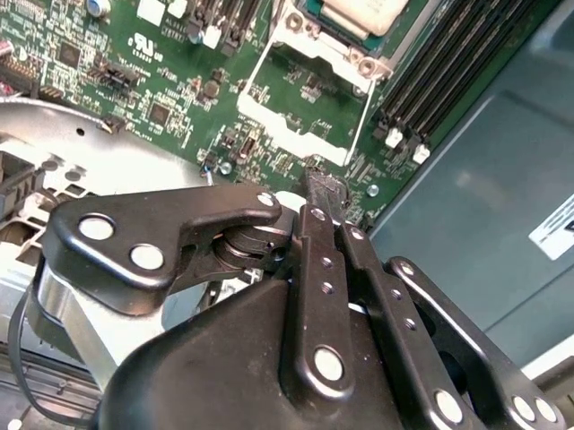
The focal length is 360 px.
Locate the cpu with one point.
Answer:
[362, 10]

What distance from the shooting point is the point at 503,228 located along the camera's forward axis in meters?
0.152

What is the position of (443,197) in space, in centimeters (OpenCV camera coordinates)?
(9.0, -0.9, 20.1)

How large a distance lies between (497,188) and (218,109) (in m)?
0.160

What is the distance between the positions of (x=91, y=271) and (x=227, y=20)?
0.543 feet

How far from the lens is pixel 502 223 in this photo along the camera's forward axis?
15.4cm

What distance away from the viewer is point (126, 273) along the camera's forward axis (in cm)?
6.5

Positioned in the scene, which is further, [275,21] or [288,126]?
[288,126]

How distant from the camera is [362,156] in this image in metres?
0.232

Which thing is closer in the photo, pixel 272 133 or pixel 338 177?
pixel 272 133

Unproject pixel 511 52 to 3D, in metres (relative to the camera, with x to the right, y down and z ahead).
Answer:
(0.125, -0.089, 0.194)

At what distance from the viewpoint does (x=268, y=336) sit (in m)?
0.069

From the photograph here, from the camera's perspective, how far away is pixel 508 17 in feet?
0.605

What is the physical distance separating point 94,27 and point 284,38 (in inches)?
4.27

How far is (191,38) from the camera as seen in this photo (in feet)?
0.620

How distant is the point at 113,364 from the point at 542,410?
0.313ft

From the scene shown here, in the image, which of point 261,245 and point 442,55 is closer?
point 261,245

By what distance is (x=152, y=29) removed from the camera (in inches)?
7.73
